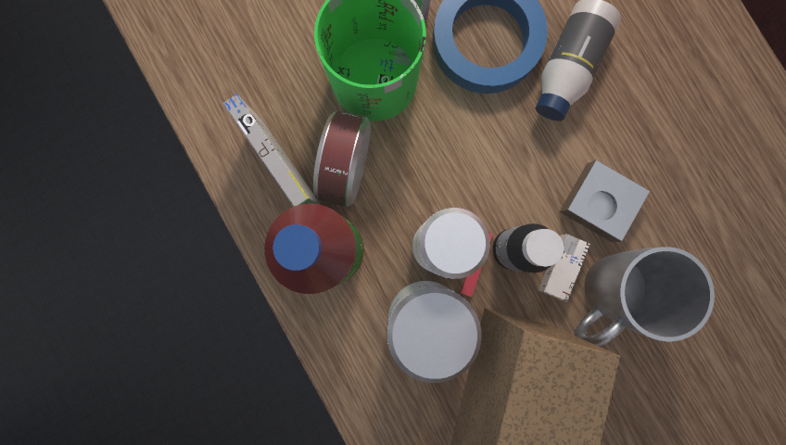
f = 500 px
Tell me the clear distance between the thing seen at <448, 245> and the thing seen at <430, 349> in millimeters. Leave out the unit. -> 9
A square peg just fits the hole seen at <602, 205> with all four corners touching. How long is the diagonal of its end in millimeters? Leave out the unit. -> 28
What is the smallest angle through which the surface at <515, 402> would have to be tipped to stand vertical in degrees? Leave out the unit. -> 90
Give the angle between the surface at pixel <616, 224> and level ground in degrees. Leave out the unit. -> 0
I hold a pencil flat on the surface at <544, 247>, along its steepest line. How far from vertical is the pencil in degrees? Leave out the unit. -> 90
